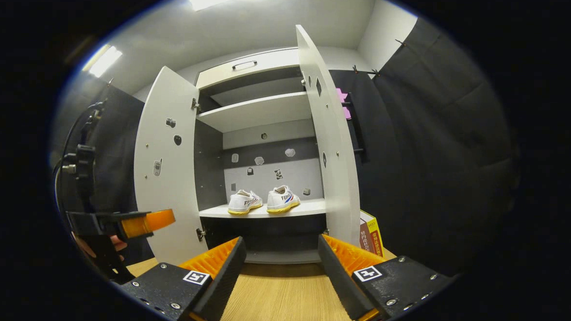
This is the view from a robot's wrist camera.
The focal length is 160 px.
Query: I need to know: is pixel 331,134 over 20 in from the camera?
(a) Yes (b) No
Result: (b) No
Query: Depth to pixel 229,219, please.
(a) 13.9 in (b) 56.2 in (c) 28.0 in
Result: (c) 28.0 in
Query: Could you estimate how far pixel 171,161 is from the camera?
(a) 15.7 in (b) 9.8 in
Result: (a) 15.7 in
Query: I'm wondering how far pixel 331,134 is from pixel 241,167.
(a) 25.1 in (b) 5.9 in (c) 12.1 in
Result: (a) 25.1 in
Query: Pixel 270,144 — depth?
(a) 32.2 in (b) 70.6 in (c) 14.7 in
Result: (a) 32.2 in
Query: quick q: pixel 241,167 under 10 in from the cam?
(a) Yes (b) No
Result: (b) No
